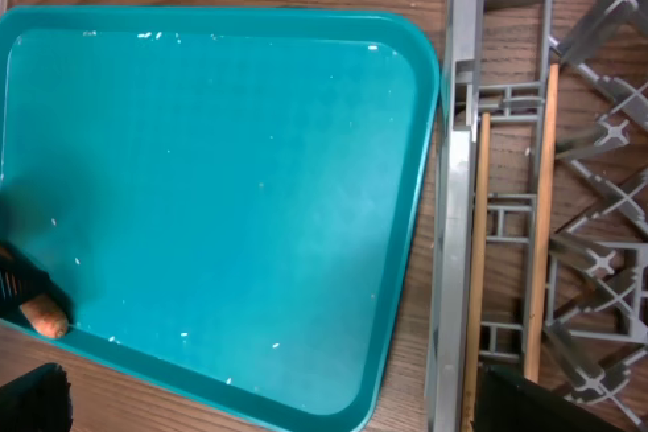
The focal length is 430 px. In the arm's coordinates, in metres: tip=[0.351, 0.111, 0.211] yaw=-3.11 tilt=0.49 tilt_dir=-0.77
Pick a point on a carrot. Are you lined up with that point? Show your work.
Carrot: pixel (45, 316)
Going straight down, the gripper lands at: (381, 256)
Offset right in the picture: about -0.293 m
Offset up in the picture: about -0.068 m
Picture right, in the arm's axes = (cos(yaw), sin(yaw)) = (cos(-3.11), sin(-3.11)) = (-1.000, -0.032)
Picture up, in the arm's axes = (-sin(yaw), cos(yaw)) = (0.032, -1.000)
Move = offset right * picture right + offset up * picture up = -0.293 * (-1.000, -0.032) + (-0.068) * (0.032, -1.000) = (0.291, 0.077) m
New position = tip + move = (0.351, 0.111) + (0.291, 0.077) = (0.642, 0.188) m
Distance to move = sqrt(0.291^2 + 0.077^2) = 0.301 m
Lined up (within 0.02 m)? 0.301 >= 0.02, so no
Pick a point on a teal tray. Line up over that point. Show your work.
Teal tray: pixel (203, 138)
Going straight down, the gripper lands at: (381, 256)
Offset right in the picture: about -0.140 m
Offset up in the picture: about 0.086 m
Picture right, in the arm's axes = (cos(yaw), sin(yaw)) = (cos(-3.11), sin(-3.11)) = (-1.000, -0.032)
Picture up, in the arm's axes = (-sin(yaw), cos(yaw)) = (0.032, -1.000)
Move = offset right * picture right + offset up * picture up = -0.140 * (-1.000, -0.032) + 0.086 * (0.032, -1.000) = (0.143, -0.082) m
New position = tip + move = (0.351, 0.111) + (0.143, -0.082) = (0.494, 0.029) m
Distance to move = sqrt(0.143^2 + (-0.082)^2) = 0.165 m
Lined up already (within 0.02 m)? 0.165 >= 0.02, so no
